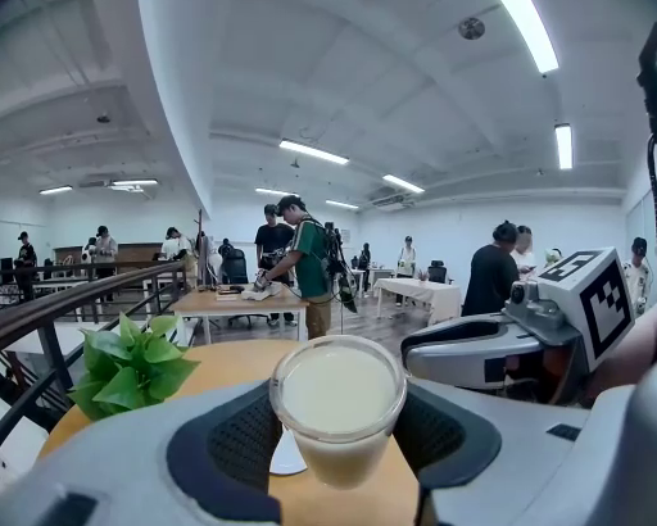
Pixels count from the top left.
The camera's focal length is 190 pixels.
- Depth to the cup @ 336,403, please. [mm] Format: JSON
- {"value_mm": 66}
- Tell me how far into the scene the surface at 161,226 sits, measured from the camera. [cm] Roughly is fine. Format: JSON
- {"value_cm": 472}
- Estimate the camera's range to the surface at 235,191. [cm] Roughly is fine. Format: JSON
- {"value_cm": 582}
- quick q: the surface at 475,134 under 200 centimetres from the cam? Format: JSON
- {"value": false}
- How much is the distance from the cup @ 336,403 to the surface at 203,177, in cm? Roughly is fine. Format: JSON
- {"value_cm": 456}
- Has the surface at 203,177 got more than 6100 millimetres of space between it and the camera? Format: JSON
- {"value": false}
